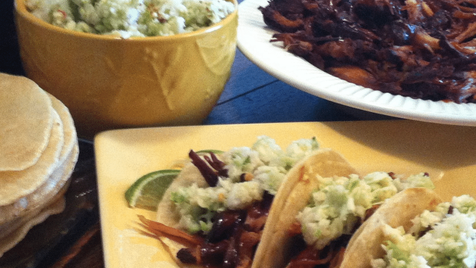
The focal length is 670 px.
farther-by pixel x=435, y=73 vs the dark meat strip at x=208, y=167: 4.0 inches
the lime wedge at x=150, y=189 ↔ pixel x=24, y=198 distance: 3.1 inches
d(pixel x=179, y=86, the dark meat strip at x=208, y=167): 2.5 inches
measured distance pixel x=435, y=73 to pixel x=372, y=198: 7.3 inches
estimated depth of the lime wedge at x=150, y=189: 16.7 inches
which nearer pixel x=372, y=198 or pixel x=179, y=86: pixel x=372, y=198
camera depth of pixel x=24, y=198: 15.0 inches
